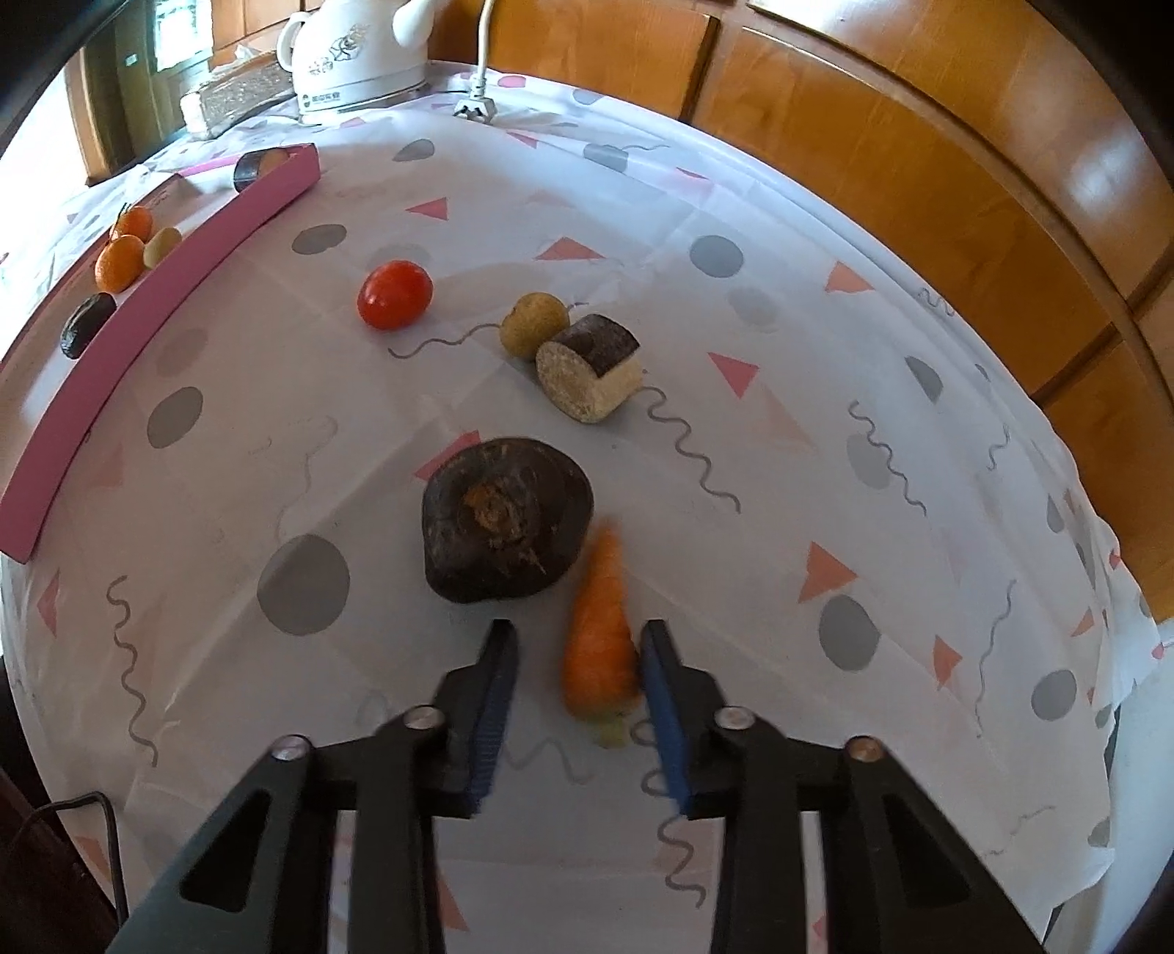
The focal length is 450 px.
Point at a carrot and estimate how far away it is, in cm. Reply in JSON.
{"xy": [599, 646], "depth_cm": 11.3}
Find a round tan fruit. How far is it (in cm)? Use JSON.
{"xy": [535, 323], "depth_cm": 14.9}
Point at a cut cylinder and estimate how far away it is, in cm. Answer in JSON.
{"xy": [591, 366], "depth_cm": 13.5}
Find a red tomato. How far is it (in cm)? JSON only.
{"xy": [394, 293], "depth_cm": 14.6}
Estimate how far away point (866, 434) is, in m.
0.187
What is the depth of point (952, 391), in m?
0.186
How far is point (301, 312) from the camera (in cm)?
15.7
